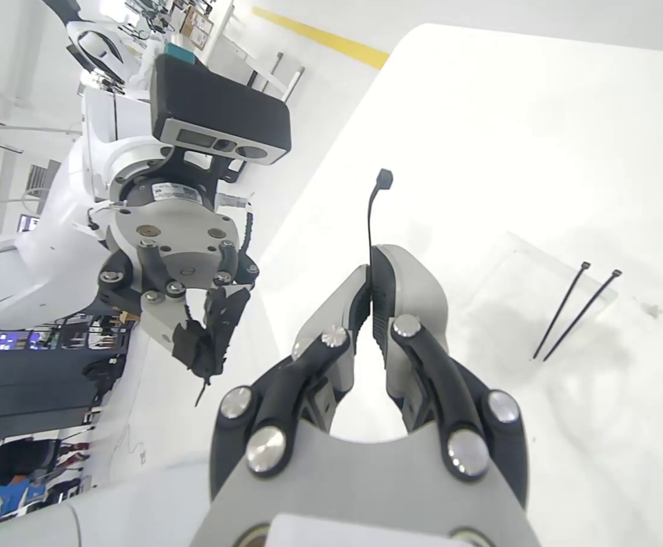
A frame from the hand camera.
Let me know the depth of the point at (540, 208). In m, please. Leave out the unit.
0.234
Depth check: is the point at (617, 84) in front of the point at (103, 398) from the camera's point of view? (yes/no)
Yes
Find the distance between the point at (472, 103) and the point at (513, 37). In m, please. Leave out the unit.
0.080
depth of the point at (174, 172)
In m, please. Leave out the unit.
0.225
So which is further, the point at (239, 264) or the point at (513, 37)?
point at (513, 37)
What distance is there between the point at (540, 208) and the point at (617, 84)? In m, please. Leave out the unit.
0.124
